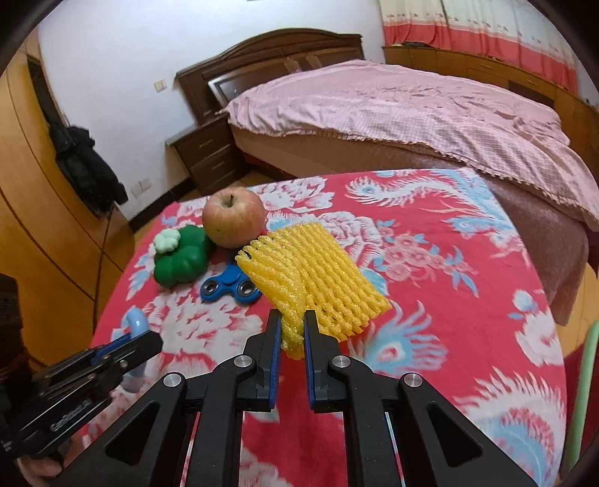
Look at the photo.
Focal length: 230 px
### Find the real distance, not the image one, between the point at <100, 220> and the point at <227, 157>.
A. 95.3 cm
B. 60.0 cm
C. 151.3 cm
A. 95.3 cm

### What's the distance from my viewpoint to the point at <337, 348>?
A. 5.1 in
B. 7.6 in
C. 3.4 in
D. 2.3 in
C. 3.4 in

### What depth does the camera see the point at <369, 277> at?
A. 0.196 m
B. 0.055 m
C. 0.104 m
A. 0.196 m

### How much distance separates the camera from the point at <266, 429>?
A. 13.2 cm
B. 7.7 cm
A. 13.2 cm

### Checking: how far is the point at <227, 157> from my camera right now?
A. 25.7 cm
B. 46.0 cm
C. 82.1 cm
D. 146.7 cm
D. 146.7 cm

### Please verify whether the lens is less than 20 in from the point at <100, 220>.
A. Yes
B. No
B. No

